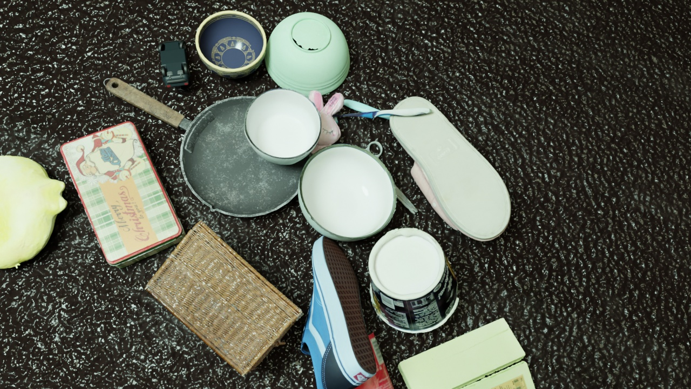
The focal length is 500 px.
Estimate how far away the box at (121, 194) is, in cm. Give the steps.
Edges: (96, 131), (149, 255)
Real span parallel to the image plane ≈ 20.3 cm
Apparent span = √((149 - 96)² + (255 - 131)²) = 135 px
Depth = focal length × real span / apparent span = 500 × 20.3 / 135 = 75.2 cm
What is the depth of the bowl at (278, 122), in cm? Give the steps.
Edges: (244, 126), (321, 127)
Real span parallel to the image plane ≈ 11.7 cm
Apparent span = √((321 - 244)² + (127 - 126)²) = 77 px
Depth = focal length × real span / apparent span = 500 × 11.7 / 77 = 76.0 cm
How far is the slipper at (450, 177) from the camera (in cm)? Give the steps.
Edges: (393, 107), (507, 226)
Real span parallel to the image plane ≈ 27.0 cm
Apparent span = √((507 - 393)² + (226 - 107)²) = 165 px
Depth = focal length × real span / apparent span = 500 × 27.0 / 165 = 81.8 cm
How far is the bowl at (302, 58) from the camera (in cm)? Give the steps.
Edges: (265, 55), (349, 55)
Real span parallel to the image plane ≈ 14.3 cm
Apparent span = 349 - 265 = 84 px
Depth = focal length × real span / apparent span = 500 × 14.3 / 84 = 85.1 cm
